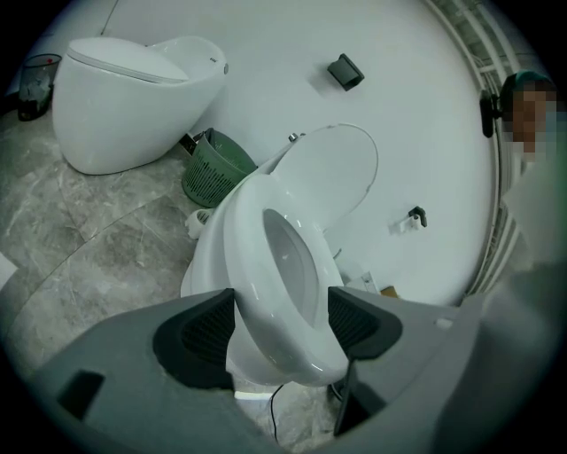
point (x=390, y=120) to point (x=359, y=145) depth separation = 12.8 centimeters
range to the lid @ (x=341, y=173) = 47.0 centimeters
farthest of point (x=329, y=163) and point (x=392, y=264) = Point (x=392, y=264)
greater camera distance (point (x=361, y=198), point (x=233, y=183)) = Point (x=233, y=183)
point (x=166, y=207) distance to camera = 49.2 centimeters
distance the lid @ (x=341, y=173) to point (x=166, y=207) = 75.9 centimeters
